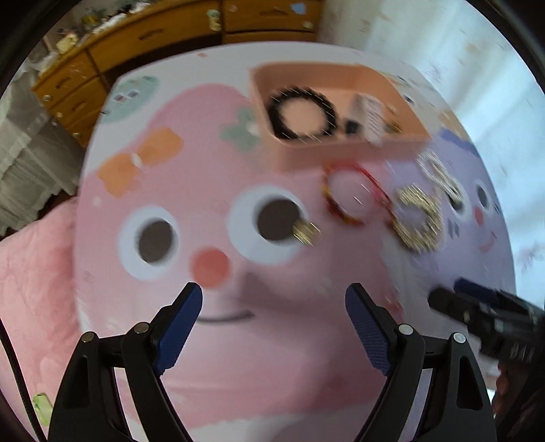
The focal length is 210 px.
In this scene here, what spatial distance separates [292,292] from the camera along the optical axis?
0.532 ft

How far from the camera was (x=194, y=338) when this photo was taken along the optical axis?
0.484 feet

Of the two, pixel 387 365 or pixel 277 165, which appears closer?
pixel 387 365

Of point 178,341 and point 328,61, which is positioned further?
point 328,61

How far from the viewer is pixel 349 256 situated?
17.2 cm

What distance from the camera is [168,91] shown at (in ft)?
0.722

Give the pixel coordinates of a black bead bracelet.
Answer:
(301,114)

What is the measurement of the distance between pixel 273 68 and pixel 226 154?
0.118 meters

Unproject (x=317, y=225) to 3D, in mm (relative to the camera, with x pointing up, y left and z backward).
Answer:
(4, -40, -178)

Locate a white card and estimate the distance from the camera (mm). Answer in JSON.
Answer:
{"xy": [371, 114], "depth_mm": 151}

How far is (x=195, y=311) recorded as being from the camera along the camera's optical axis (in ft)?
0.323

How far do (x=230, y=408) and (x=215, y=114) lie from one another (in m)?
0.299

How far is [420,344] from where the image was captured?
0.056 metres

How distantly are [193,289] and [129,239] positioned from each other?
0.116 m

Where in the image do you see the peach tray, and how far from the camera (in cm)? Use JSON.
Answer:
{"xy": [344, 150], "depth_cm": 16.5}

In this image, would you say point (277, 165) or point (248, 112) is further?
point (248, 112)

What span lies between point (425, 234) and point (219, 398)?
0.832 feet

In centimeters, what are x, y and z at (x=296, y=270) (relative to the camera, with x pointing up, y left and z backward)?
(-3.2, -2.0, -16.7)

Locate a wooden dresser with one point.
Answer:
[143,37]

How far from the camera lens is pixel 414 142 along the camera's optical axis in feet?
0.537

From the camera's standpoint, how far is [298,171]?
7.41 inches
